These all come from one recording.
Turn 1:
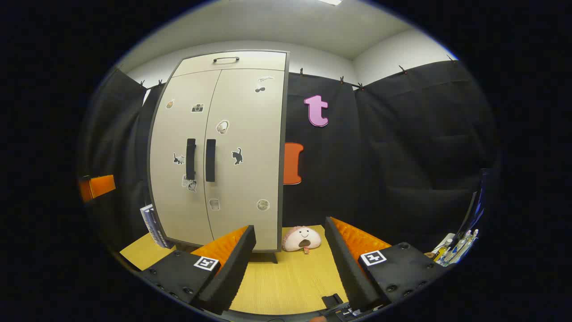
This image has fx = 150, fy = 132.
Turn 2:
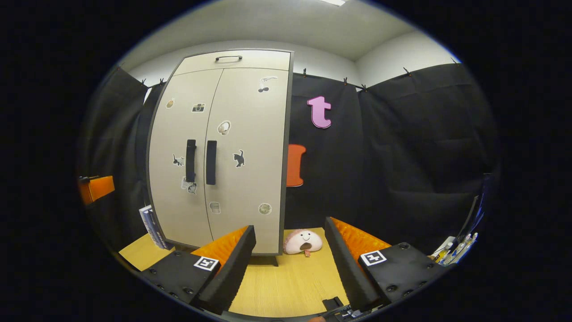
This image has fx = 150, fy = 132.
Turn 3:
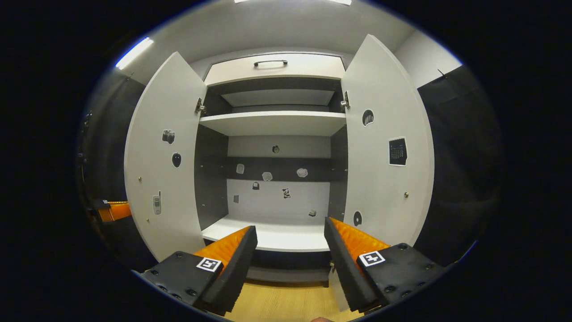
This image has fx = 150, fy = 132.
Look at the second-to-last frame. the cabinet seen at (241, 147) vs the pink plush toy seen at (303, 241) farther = pink plush toy
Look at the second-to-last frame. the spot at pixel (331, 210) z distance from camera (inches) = 41.4
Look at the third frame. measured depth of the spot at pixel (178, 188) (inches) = 12.2
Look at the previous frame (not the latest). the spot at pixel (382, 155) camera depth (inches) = 33.3
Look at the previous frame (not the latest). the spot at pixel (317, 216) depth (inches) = 40.5
